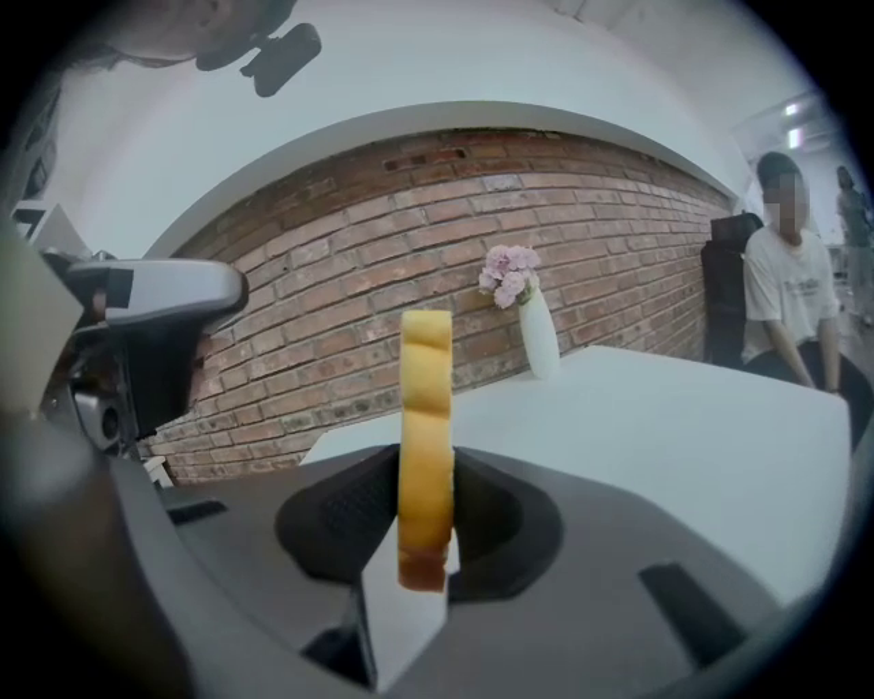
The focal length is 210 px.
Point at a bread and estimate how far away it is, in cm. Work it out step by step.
Position in the image: (426, 331)
Endpoints: (400, 451), (451, 451)
Size in pixels = 451 - 400 = 51 px
Real size: about 2.5 cm
Depth = focal length * real size / size in pixels = 210 * 2.5 / 51 = 10.3 cm
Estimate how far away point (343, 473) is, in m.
0.071
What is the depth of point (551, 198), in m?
0.457
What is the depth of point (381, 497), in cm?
8.5
